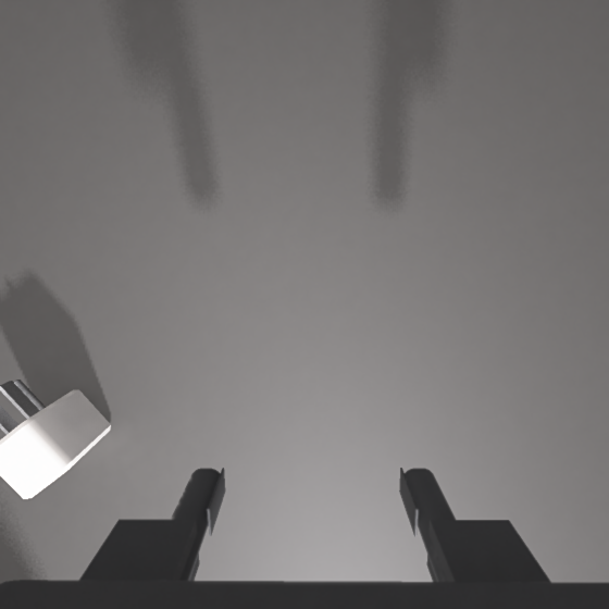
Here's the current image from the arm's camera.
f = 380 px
camera depth of pixel x=101, y=270: 17.9 cm
sensor-to-plug at x=45, y=437 distance: 15.7 cm
distance camera to pixel x=542, y=12: 15.4 cm
pixel x=367, y=552 distance from viewpoint: 20.2 cm
front-most of pixel x=385, y=421, pixel x=318, y=71: pixel x=318, y=71
